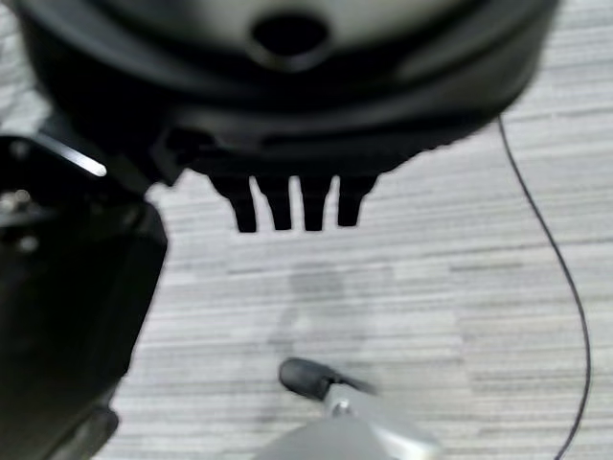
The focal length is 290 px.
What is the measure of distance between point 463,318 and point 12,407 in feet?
2.092

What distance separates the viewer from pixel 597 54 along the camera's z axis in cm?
63.4

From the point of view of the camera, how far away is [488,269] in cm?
57.6

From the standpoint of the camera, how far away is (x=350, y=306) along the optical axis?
598 mm

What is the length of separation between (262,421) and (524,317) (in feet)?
1.793

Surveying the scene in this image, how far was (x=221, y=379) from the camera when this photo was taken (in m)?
0.615

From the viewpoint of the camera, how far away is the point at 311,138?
0.062 m

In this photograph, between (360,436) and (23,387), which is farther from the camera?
(360,436)

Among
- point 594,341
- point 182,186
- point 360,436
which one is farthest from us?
point 182,186

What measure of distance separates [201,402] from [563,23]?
119.9 centimetres

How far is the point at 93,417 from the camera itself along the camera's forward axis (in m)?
0.073

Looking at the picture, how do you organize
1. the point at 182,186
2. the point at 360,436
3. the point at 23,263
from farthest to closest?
the point at 182,186
the point at 360,436
the point at 23,263

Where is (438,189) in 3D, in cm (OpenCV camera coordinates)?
(28.7, -11.1, 62.6)

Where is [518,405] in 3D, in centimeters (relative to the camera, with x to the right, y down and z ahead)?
(38.6, 29.9, 52.2)

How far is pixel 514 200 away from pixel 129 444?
973 millimetres

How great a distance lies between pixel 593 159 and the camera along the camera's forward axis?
588 millimetres

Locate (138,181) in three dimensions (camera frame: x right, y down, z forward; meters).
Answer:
(-0.040, -0.014, 0.069)

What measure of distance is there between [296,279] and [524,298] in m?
0.448

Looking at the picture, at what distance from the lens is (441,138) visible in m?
0.068

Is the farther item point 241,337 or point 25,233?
point 241,337

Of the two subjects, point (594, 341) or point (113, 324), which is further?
point (594, 341)

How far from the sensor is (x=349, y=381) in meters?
0.566

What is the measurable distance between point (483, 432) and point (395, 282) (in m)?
0.304
